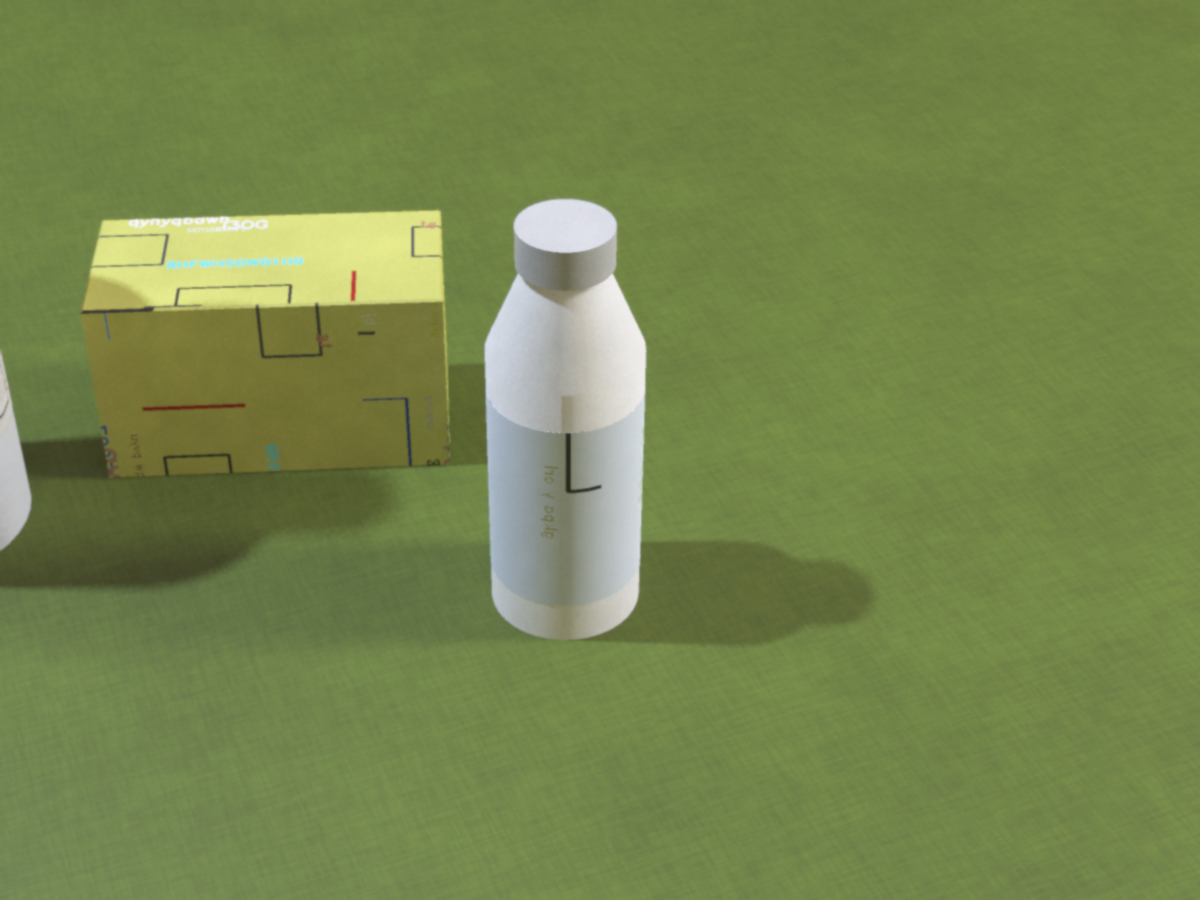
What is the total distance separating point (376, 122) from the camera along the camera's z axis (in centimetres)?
92.1

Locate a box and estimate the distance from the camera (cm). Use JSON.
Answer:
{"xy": [269, 343], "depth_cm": 67.7}

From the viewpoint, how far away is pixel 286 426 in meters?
0.699

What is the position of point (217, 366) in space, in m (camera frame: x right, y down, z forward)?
(-0.132, -0.029, 0.681)

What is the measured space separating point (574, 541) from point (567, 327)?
76 mm

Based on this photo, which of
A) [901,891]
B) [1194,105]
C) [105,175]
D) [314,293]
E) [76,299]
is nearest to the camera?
[901,891]

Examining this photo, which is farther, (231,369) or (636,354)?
(231,369)

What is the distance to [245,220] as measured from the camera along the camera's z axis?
2.334ft

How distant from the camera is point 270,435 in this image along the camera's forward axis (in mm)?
701

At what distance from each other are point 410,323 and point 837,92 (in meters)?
0.352

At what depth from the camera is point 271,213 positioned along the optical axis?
85.5 centimetres

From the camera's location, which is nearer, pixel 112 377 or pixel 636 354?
pixel 636 354

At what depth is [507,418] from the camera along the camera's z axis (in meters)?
0.597

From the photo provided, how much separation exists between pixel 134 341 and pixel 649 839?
0.249m

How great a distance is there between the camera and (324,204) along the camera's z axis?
862 millimetres

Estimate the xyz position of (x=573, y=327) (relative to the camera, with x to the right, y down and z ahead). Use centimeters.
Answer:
(-0.8, -3.6, 57.8)

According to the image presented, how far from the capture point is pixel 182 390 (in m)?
0.686

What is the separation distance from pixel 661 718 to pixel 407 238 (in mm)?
202
